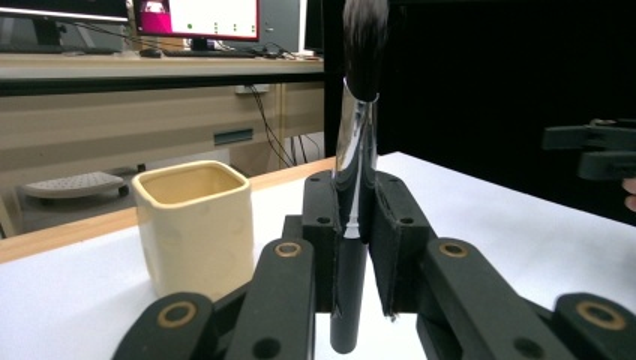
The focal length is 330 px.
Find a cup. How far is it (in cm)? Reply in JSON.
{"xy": [194, 225], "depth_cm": 24.1}
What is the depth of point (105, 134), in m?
1.268
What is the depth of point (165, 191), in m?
0.296
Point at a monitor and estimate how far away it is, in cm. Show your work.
Pixel: (197, 17)
Edge pixels: (135, 24), (258, 24)
Size in the image = 258 − 135 = 123 px
Physical size ≈ 61.1 cm
Depth = focal length × physical size / size in the image = 330 × 61.1 / 123 = 163.9 cm
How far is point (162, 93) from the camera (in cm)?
134.2
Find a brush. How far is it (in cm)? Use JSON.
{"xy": [354, 158], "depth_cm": 8.9}
